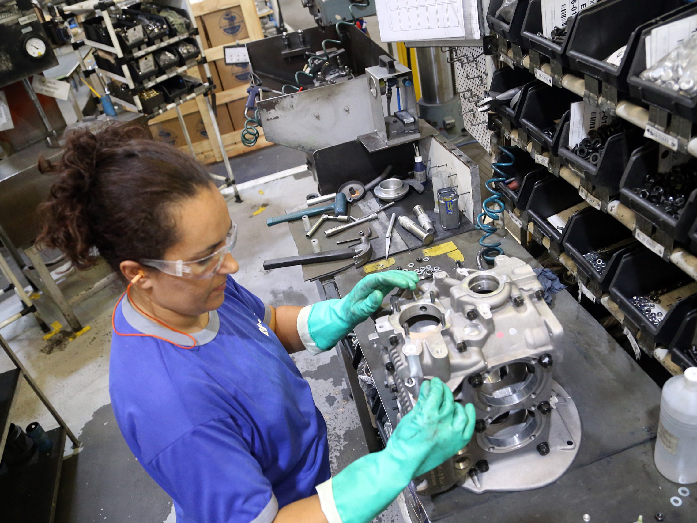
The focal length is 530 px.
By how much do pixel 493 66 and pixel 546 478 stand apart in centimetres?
147

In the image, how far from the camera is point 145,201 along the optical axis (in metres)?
0.93

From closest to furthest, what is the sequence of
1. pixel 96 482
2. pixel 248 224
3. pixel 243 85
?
pixel 96 482, pixel 248 224, pixel 243 85

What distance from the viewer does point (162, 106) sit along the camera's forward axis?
347cm

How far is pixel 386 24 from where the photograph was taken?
223cm

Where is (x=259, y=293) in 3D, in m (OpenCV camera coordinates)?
(-0.53, 0.19, 3.22)

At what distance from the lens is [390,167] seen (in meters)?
2.36

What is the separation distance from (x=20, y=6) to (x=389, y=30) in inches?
81.4

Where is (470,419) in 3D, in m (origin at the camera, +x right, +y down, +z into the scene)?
(0.24, 0.31, 1.04)

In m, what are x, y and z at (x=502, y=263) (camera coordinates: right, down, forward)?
(0.36, 0.00, 1.24)

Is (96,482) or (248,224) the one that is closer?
(96,482)

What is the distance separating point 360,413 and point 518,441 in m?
0.90

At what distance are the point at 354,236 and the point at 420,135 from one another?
1.79ft

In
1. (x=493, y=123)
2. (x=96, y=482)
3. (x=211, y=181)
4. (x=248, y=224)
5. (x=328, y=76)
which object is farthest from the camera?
(x=248, y=224)

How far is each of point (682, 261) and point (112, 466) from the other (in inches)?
93.0

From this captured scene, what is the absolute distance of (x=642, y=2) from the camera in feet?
4.17

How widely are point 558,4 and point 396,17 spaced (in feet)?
2.73

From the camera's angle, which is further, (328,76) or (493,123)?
(328,76)

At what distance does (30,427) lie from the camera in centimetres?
236

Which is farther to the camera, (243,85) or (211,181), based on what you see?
(243,85)

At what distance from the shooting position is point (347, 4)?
8.98ft

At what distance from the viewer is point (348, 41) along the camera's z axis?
329 centimetres

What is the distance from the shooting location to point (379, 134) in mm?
2325
